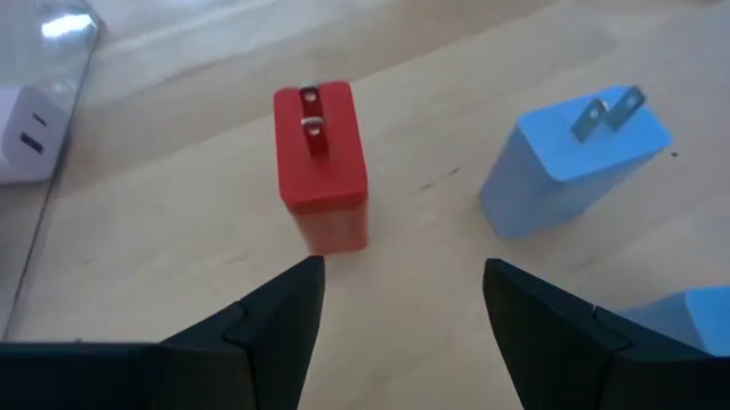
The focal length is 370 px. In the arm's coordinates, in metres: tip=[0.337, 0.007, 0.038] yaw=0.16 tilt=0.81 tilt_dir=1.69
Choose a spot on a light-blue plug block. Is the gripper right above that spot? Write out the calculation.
Light-blue plug block: pixel (570, 160)
Spot straight below the gripper: (388, 306)
Gap right in the picture ≈ 0.055 m
Gap up in the picture ≈ 0.036 m
Picture right, in the arm's axes = (cos(yaw), sin(yaw)) = (cos(0.16), sin(0.16)) = (0.987, 0.159)
Picture up, in the arm's axes = (-sin(yaw), cos(yaw)) = (-0.159, 0.987)
Move = gap right × picture right + gap up × picture up = 0.055 × (0.987, 0.159) + 0.036 × (-0.159, 0.987) = (0.049, 0.044) m
Target = tip + move = (0.337, 0.007) + (0.049, 0.044) = (0.386, 0.051) m
Length of the move = √(0.049² + 0.044²) = 0.066 m
Lined up (within 0.02 m)? 0.066 ≥ 0.02, so no
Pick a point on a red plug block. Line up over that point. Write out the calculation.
Red plug block: pixel (322, 165)
Spot straight below the gripper: (388, 306)
Gap right in the picture ≈ -0.025 m
Gap up in the picture ≈ 0.033 m
Picture right, in the arm's axes = (cos(yaw), sin(yaw)) = (cos(0.16), sin(0.16)) = (0.987, 0.159)
Picture up, in the arm's axes = (-sin(yaw), cos(yaw)) = (-0.159, 0.987)
Move = gap right × picture right + gap up × picture up = -0.025 × (0.987, 0.159) + 0.033 × (-0.159, 0.987) = (-0.030, 0.029) m
Target = tip + move = (0.337, 0.007) + (-0.030, 0.029) = (0.307, 0.036) m
Length of the move = √((-0.030)² + 0.029²) = 0.042 m
Already lined up (within 0.02 m)? 0.042 ≥ 0.02, so no
